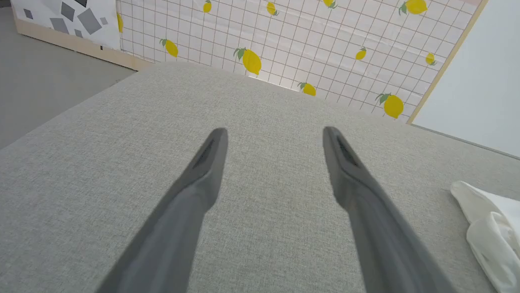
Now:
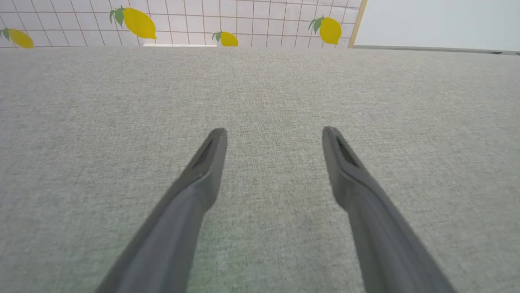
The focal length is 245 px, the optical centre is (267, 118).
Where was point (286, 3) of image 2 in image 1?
[363, 76]
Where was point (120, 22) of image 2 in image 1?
[239, 57]
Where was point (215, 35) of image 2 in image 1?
[300, 84]
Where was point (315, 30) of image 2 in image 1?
[381, 102]
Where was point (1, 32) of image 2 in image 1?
[161, 40]
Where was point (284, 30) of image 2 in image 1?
[355, 95]
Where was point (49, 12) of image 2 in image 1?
[197, 37]
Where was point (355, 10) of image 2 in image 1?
[419, 95]
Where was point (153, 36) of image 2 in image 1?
[257, 72]
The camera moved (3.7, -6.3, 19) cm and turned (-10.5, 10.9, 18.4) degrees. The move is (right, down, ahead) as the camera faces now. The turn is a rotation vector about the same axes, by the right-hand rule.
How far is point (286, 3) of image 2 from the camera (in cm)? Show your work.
In image 1: (363, 76)
Lens distortion: small
Without the rotation = (363, 76) rotated by (10.5, -10.9, -18.4) degrees = (292, 10)
Parallax in y = 10 - 3 = 7 px, too small to triangulate
Depth by eye ≈ 74.8 cm
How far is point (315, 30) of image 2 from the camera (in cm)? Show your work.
In image 1: (381, 102)
Lens distortion: small
Without the rotation = (381, 102) rotated by (10.5, -10.9, -18.4) degrees = (315, 31)
Parallax in y = 31 - 30 = 1 px, too small to triangulate
Depth by eye ≈ 81.8 cm
